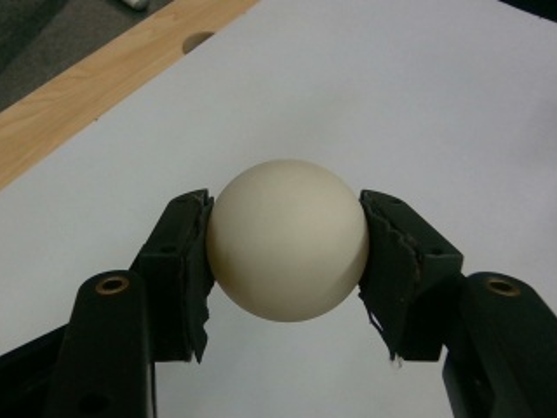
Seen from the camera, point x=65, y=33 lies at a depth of 1.272 m.
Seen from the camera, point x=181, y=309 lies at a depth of 0.075 m.
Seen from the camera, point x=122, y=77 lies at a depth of 0.370 m.
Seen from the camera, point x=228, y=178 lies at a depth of 0.296 m.
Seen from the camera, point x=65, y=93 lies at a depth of 0.355 m.
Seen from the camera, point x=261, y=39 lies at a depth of 0.380 m.
